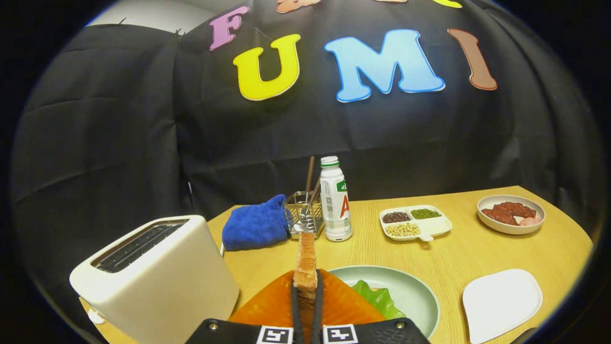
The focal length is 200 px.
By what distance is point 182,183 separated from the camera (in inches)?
38.17

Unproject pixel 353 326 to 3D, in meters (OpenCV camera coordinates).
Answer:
(0.019, 0.070, 0.058)

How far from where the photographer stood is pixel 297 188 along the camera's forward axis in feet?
2.46

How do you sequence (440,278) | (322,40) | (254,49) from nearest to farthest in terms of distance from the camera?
(440,278)
(322,40)
(254,49)

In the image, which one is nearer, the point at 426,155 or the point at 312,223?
the point at 312,223

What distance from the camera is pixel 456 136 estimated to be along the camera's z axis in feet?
1.69

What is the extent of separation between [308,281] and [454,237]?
0.39m

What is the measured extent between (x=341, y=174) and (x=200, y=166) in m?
0.77

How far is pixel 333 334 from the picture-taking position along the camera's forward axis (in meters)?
0.05

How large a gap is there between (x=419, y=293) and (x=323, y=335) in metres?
0.22

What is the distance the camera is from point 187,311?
131mm

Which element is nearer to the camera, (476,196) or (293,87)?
(476,196)

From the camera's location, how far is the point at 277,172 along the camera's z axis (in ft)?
2.51

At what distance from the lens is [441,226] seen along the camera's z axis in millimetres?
363

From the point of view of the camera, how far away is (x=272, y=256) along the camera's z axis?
384 millimetres

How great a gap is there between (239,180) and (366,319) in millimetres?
834

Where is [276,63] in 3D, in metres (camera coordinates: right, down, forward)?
(-0.113, -0.487, 0.689)

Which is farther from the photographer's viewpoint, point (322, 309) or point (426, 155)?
point (426, 155)

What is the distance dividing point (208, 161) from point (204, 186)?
152 millimetres

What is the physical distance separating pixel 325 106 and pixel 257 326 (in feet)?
2.25

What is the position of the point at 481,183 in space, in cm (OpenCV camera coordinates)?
(60.5, 2.6, 51.1)

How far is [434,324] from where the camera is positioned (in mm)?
121

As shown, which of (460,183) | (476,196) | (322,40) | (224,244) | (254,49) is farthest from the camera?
(254,49)
